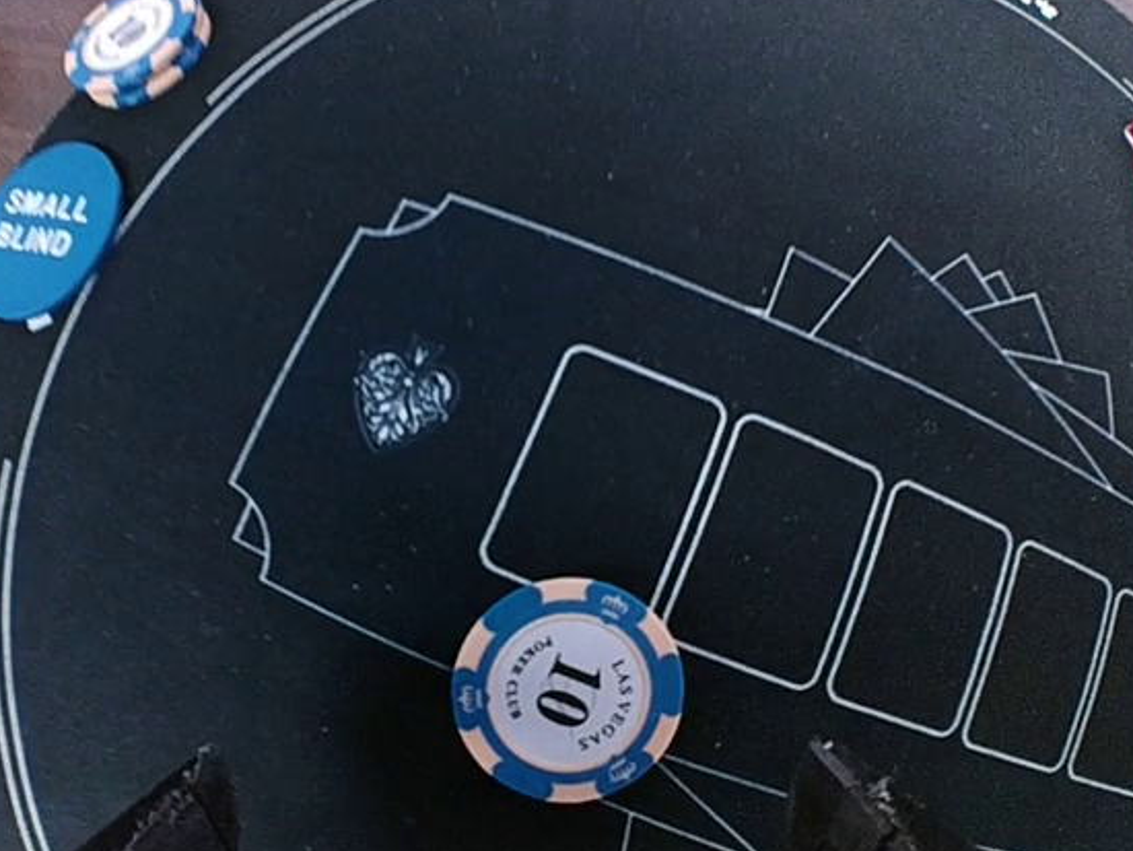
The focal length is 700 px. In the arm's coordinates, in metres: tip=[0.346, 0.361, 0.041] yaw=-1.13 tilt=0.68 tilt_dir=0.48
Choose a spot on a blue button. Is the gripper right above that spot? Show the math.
Blue button: pixel (42, 237)
Spot straight below the gripper: (523, 774)
Gap right in the picture ~ -0.114 m
Gap up in the picture ~ 0.111 m
Picture right, in the arm's axes = (cos(yaw), sin(yaw)) = (cos(-1.13), sin(-1.13)) = (0.427, -0.904)
Picture up, in the arm's axes = (-sin(yaw), cos(yaw)) = (0.904, 0.427)
Move = gap right * picture right + gap up * picture up = -0.114 * (0.427, -0.904) + 0.111 * (0.904, 0.427) = (0.052, 0.150) m
Target = tip + move = (0.346, 0.361) + (0.052, 0.150) = (0.398, 0.511) m
Distance to move = sqrt(0.052**2 + 0.150**2) = 0.159 m
Lined up (within 0.02 m)? 0.159 >= 0.02, so no
